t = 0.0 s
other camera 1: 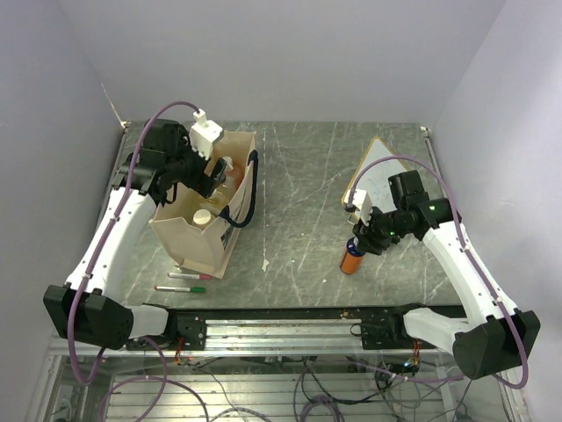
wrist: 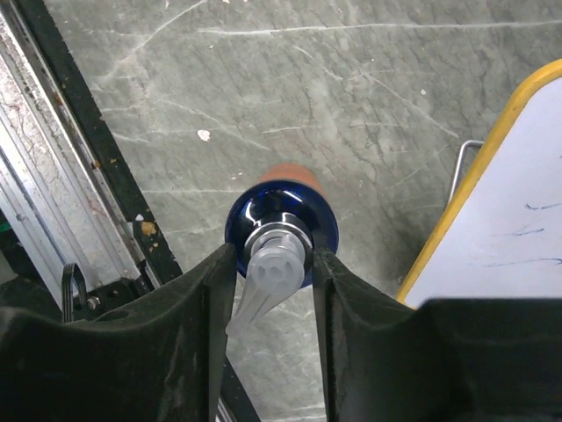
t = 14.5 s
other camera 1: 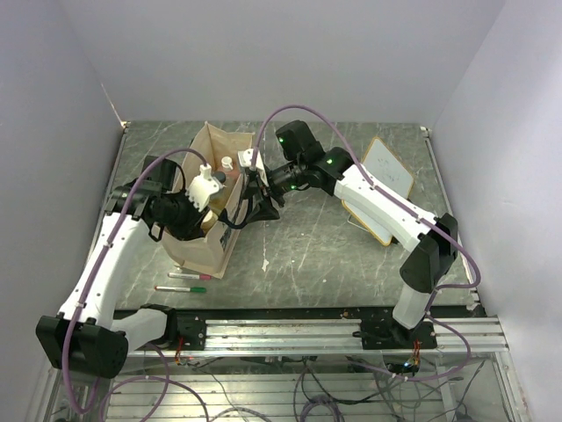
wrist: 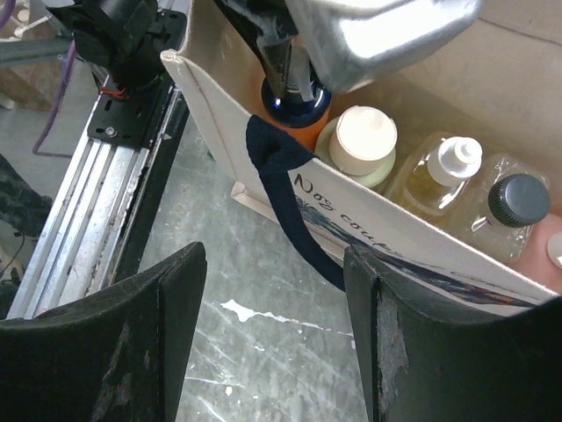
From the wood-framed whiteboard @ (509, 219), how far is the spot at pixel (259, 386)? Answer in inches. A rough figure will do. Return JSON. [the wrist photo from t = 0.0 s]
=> {"result_in": 11}
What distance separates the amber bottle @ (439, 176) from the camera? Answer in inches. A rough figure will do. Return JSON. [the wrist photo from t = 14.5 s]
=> {"result_in": 10}
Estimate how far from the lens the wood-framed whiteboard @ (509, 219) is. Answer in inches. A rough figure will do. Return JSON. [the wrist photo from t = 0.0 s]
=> {"result_in": 8}
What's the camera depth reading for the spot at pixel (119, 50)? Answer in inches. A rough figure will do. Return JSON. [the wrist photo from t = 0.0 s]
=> {"result_in": 11}
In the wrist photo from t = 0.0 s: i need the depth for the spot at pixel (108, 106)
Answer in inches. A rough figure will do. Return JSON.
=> {"result_in": 11}
